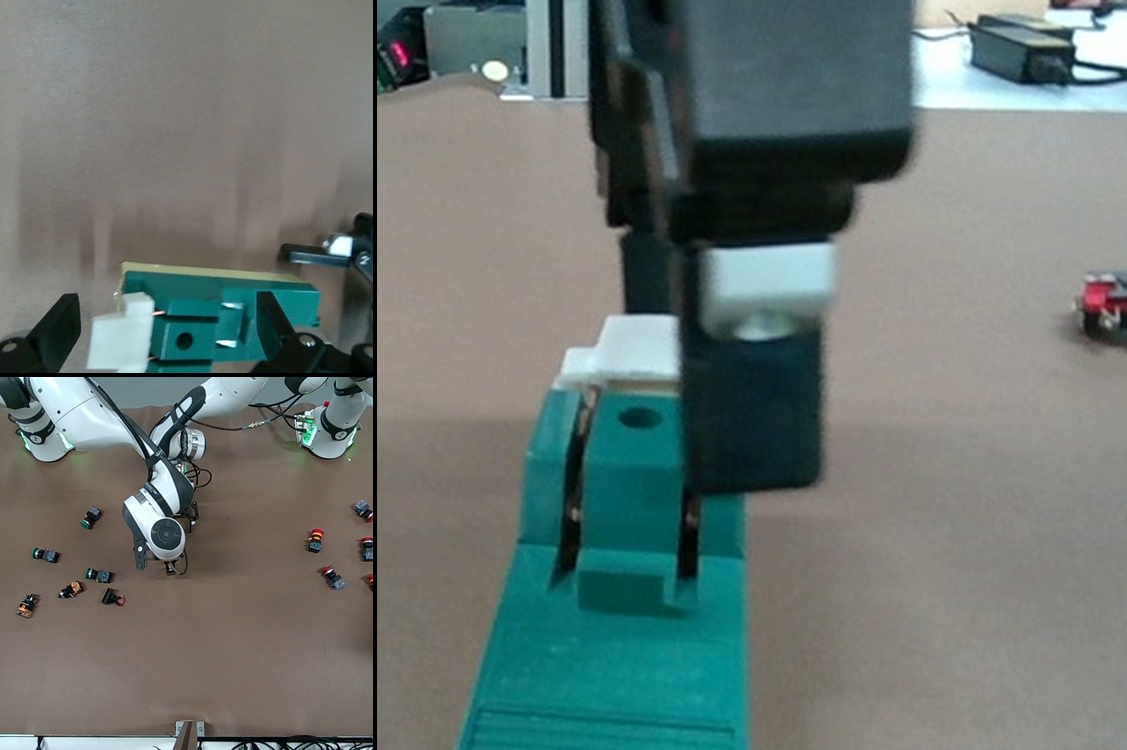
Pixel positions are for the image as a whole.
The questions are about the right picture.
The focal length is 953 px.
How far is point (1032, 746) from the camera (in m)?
0.180
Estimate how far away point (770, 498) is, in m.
0.249
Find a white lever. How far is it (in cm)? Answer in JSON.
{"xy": [618, 353], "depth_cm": 20.6}
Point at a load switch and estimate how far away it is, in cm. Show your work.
Position in the image: (608, 726)
Edge pixels: (484, 653), (746, 664)
Apparent span = √((746 - 484)² + (664 - 653)²) = 262 px
Real span ≈ 4.2 cm
Distance = focal length × real span / apparent span = 953 × 4.2 / 262 = 15.3 cm
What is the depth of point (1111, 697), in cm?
19.0
